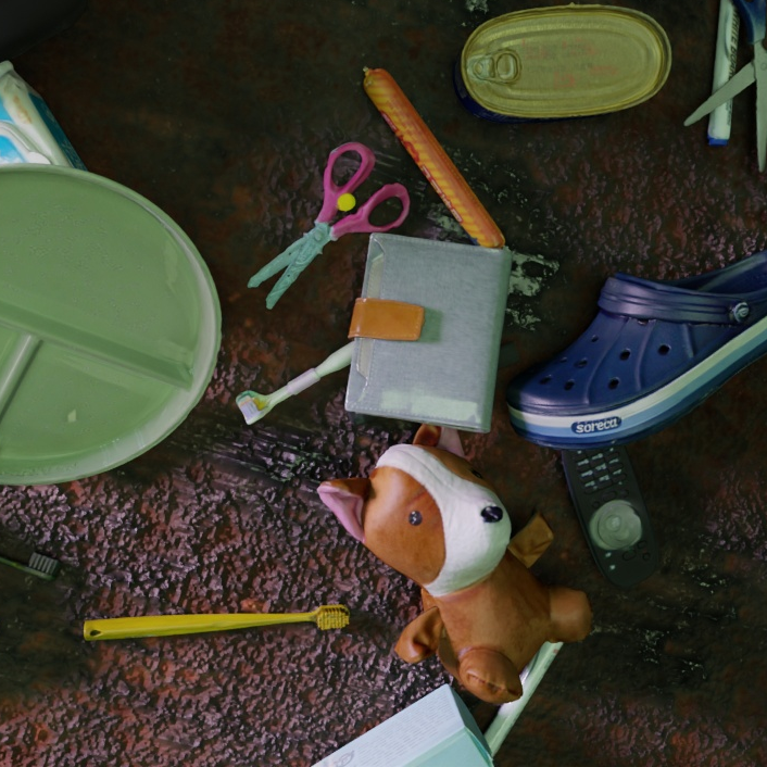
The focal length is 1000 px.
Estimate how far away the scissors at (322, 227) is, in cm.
70.8
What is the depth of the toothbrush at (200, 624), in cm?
72.5
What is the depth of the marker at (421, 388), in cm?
72.6
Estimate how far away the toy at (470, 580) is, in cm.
69.7
